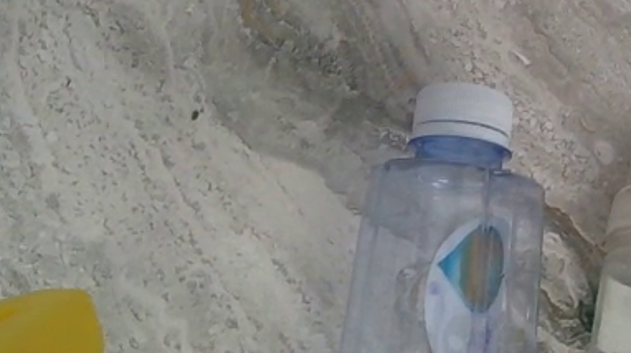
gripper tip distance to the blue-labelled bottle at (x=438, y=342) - 4.9 in
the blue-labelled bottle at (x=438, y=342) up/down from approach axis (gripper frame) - 3.7 in down
